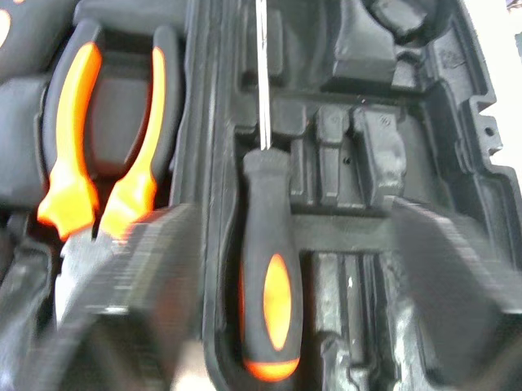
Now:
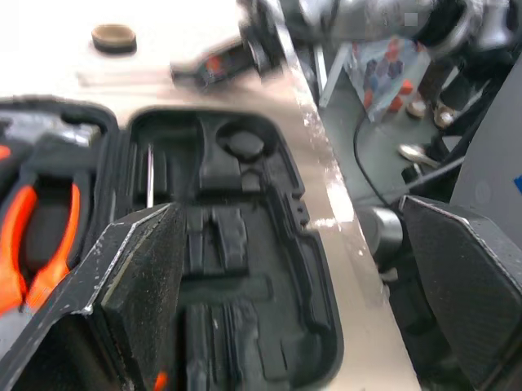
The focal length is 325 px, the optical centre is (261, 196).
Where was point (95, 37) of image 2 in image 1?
out of view
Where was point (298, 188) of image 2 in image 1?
[486, 95]
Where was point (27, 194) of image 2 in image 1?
[89, 54]
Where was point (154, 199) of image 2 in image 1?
[269, 85]
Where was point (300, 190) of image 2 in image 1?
[489, 98]
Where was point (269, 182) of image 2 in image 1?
[436, 79]
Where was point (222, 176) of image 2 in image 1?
[368, 59]
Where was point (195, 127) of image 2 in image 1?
out of view
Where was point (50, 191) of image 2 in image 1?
[120, 53]
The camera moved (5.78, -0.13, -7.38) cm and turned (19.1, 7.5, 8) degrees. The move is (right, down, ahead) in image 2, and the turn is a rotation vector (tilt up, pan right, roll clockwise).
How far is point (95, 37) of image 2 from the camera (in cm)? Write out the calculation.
In image 1: out of view, so can't triangulate
Depth ≈ 36.6 cm
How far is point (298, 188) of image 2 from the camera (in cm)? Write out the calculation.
In image 1: (486, 95)
Lens distortion: small
Without the rotation = (486, 95) rotated by (-19.1, -7.5, -8) degrees = (411, 186)
Disparity in x = 411 - 298 = 113 px
Pixels from centre = 411 - 261 = 150 px
Depth = (focal length * move right - pixels from centre * move ahead) / disparity = (325 * 5.78 - 150 * (-7.38)) / 113 = (1878.5 - (-1107)) / 113 = 2985.5 / 113 = 26.4 cm
